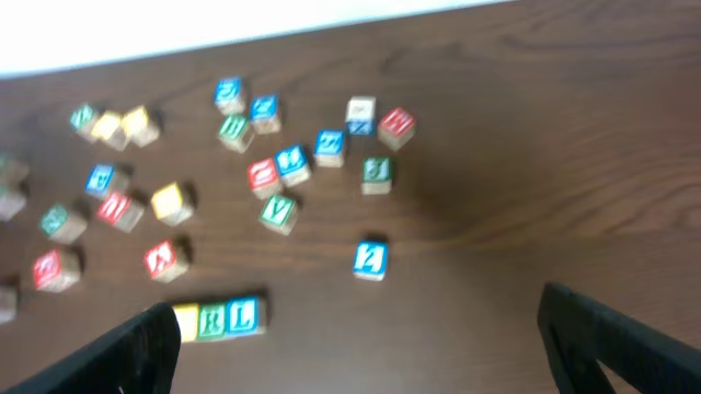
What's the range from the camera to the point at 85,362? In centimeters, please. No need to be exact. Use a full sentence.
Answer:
Relative to the camera, the point at 85,362 sits at a depth of 7 centimeters.
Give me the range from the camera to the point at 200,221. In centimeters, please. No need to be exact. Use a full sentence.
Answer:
The camera is separated from the point at 200,221 by 42 centimeters.
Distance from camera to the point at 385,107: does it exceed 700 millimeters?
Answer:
No
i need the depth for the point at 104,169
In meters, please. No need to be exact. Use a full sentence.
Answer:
The point at 104,169 lies at roughly 0.43 meters from the camera.
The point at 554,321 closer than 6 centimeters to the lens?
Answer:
No
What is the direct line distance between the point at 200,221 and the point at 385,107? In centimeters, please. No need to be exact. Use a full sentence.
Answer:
The point at 385,107 lies at a distance from the point at 200,221 of about 27 centimeters.
